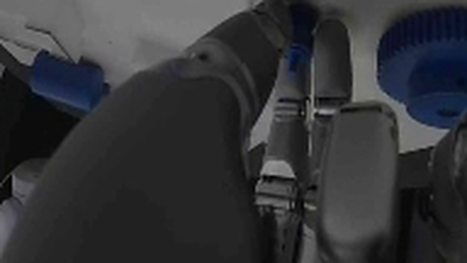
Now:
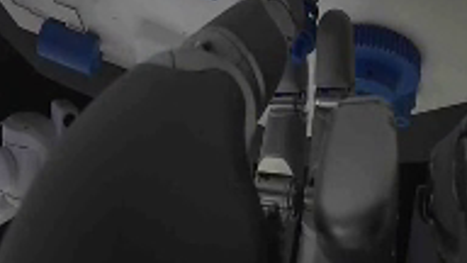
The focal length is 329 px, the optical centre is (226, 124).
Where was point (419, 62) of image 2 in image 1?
out of view
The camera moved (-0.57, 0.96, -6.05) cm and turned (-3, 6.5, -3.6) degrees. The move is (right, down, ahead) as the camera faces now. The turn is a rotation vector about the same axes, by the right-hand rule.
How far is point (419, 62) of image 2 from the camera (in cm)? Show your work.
Match in image 1: out of view, so can't triangulate
Depth ≈ 16.4 cm
